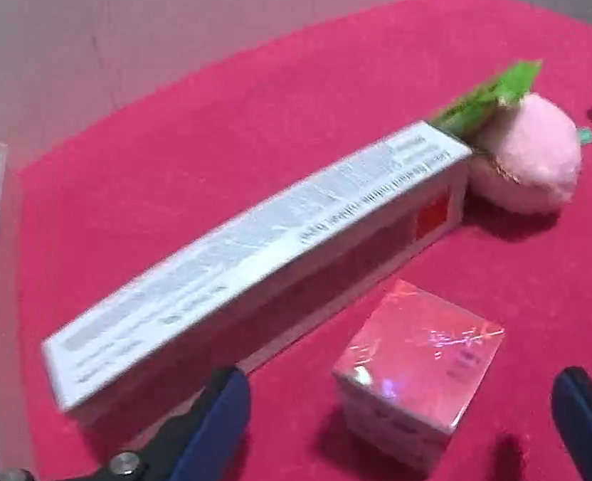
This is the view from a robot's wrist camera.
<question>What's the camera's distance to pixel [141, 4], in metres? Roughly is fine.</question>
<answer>The depth is 0.29 m.</answer>
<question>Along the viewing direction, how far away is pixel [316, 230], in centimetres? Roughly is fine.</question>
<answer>Roughly 14 cm.</answer>
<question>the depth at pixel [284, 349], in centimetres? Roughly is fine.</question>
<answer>It's about 16 cm away.</answer>
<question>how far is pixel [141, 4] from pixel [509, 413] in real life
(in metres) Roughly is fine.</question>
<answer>roughly 0.35 m</answer>
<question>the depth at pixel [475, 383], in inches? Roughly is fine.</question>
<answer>I'd say 4 in.</answer>
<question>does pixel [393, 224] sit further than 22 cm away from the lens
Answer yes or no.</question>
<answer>no</answer>
